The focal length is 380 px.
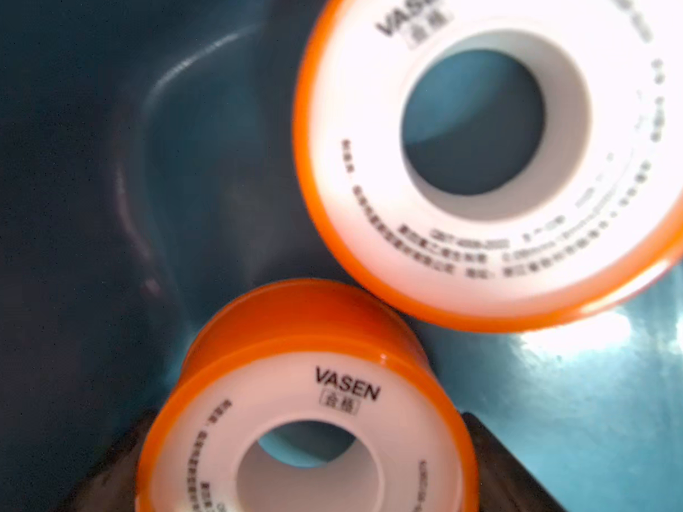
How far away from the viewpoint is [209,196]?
10.5cm

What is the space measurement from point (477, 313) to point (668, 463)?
0.073m

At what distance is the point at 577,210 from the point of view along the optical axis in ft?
0.230

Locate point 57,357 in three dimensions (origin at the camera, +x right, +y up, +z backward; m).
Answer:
(-0.070, -0.023, -0.090)

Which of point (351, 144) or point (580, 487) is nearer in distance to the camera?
point (351, 144)

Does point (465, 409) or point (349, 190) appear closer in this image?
point (349, 190)

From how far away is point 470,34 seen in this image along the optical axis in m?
0.064

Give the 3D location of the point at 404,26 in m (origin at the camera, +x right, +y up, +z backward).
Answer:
(0.011, 0.038, -0.064)

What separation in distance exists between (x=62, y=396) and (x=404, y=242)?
3.50 inches

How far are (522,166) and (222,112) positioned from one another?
0.248 ft

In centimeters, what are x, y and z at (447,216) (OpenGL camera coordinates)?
(2.0, 0.7, -7.4)

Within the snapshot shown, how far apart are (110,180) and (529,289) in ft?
0.362

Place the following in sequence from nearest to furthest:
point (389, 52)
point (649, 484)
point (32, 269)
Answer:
point (389, 52) → point (32, 269) → point (649, 484)

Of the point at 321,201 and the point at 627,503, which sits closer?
the point at 321,201

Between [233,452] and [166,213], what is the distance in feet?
0.221

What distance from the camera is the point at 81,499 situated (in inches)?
2.67

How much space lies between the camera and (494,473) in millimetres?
84

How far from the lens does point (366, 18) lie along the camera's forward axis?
0.063m

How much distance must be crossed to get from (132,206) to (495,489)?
113 mm

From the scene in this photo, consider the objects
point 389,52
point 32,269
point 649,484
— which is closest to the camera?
point 389,52

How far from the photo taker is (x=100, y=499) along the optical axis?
0.068 metres

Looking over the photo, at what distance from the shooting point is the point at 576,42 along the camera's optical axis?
2.42 inches

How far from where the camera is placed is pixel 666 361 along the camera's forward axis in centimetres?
9.9
